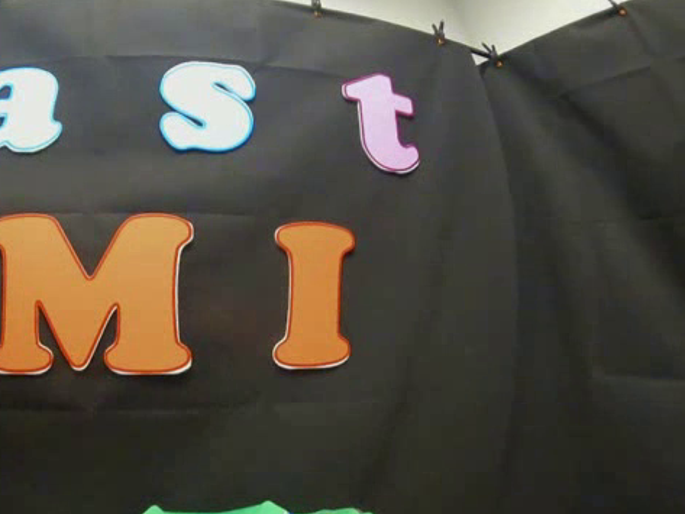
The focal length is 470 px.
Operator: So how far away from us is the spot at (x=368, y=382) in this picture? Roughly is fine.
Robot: The picture puts the spot at (x=368, y=382) at a depth of 960 mm.
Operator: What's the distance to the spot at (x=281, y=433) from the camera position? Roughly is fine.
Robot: The camera's distance to the spot at (x=281, y=433) comes out to 860 mm.
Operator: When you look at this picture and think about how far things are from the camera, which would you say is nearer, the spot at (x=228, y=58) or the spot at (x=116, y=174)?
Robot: In the comparison between the spot at (x=228, y=58) and the spot at (x=116, y=174), the closer to the camera is the spot at (x=116, y=174).
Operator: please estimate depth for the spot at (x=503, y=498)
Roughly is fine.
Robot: Relative to the camera, the spot at (x=503, y=498) sits at a depth of 1023 mm.
